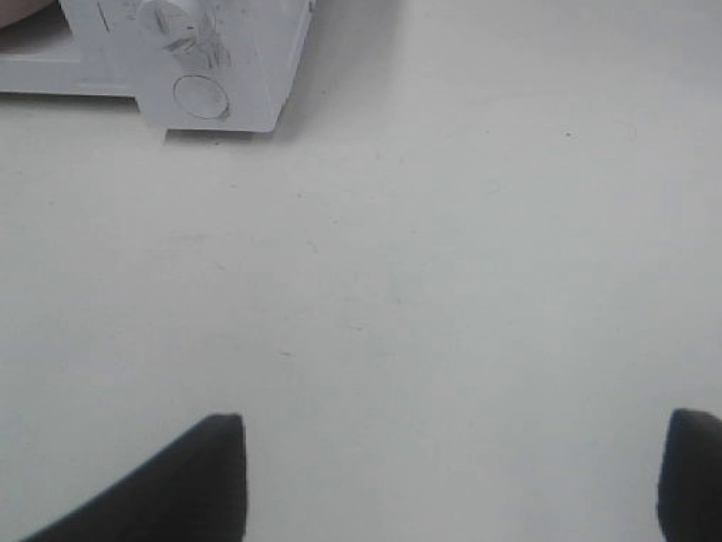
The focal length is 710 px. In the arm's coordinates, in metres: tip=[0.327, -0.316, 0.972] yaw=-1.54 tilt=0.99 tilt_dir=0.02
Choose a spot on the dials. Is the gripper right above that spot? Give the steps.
Dials: pixel (175, 12)
Where the gripper would land: below the image
Offset right in the image: about -0.156 m
Offset up in the image: about 0.333 m
Image right, in the arm's axes = (cos(yaw), sin(yaw)) = (cos(-1.54), sin(-1.54)) = (0.031, -1.000)
Image up, in the arm's axes = (-sin(yaw), cos(yaw)) = (1.000, 0.031)
Move = offset right * image right + offset up * image up = -0.156 * (0.031, -1.000) + 0.333 * (1.000, 0.031) = (0.328, 0.166) m
New position = tip + move = (0.327, -0.316) + (0.328, 0.166) = (0.655, -0.150) m
Length of the move = sqrt(0.328^2 + 0.166^2) = 0.368 m
Lined up (within 0.02 m)? 0.368 >= 0.02, so no
